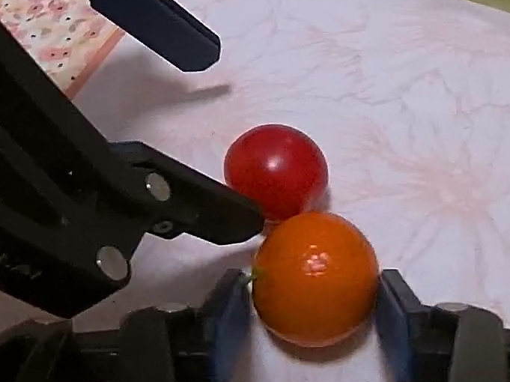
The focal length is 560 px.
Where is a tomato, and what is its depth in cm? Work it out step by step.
Pixel: (271, 165)
Endpoints: (241, 136), (315, 203)
Size in pixels = √((315 − 241)² + (203 − 136)²) = 100 px
Real size ≈ 3.1 cm
Distance from the camera = focal length × real size ÷ size in pixels = 560 × 3.1 ÷ 100 = 17.4 cm
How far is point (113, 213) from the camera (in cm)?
10.7
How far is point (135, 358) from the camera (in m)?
0.08
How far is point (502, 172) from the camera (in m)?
0.19
